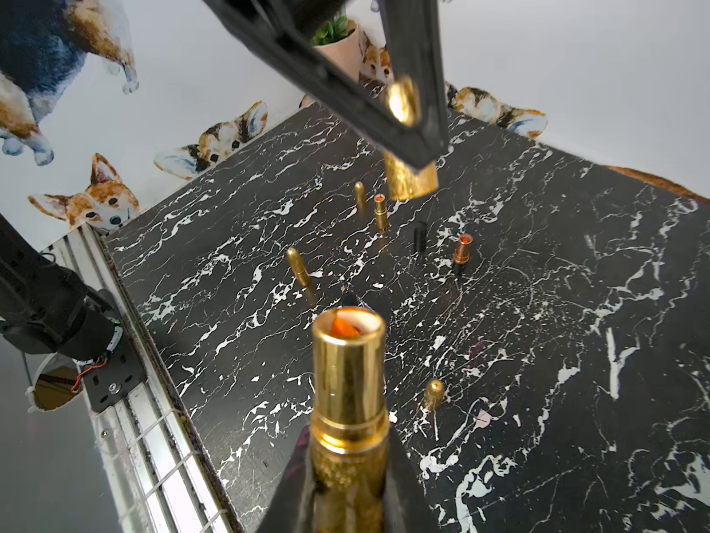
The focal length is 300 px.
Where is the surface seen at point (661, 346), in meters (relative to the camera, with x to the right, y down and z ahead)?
(0.348, 0.085, 0.337)

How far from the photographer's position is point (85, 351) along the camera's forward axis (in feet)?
1.303

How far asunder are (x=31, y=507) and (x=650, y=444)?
67.0 centimetres

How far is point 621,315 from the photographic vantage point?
362mm

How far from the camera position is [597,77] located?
1.513ft

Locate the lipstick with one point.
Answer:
[349,369]

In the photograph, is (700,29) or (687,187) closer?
(700,29)

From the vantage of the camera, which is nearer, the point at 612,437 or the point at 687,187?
the point at 612,437

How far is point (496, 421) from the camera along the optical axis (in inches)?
12.59

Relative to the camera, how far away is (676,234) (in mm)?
410

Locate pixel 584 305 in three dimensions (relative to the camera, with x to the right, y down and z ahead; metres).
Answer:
(0.289, 0.046, 0.375)

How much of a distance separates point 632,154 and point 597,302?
272 mm

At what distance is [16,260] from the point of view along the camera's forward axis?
308 mm

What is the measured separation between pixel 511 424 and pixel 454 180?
1.210ft

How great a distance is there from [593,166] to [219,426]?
0.667m

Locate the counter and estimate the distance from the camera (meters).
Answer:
[586,322], 0.364 meters

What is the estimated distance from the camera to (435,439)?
0.318 meters

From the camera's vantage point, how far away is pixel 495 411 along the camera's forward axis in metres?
0.325

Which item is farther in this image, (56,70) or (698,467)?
(56,70)
